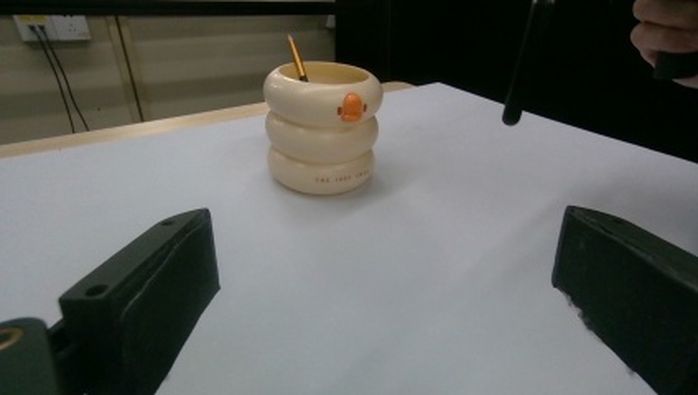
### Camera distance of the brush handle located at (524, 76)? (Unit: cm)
Around 22.6 centimetres.

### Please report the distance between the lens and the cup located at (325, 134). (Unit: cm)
The camera is 28.7 centimetres from the cup located at (325, 134).

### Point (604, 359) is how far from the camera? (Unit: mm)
Around 200 millimetres.

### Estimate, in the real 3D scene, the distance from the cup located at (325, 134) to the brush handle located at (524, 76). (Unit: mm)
My estimate is 147 millimetres.

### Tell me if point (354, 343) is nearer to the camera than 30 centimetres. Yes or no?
yes

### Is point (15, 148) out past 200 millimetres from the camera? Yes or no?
yes

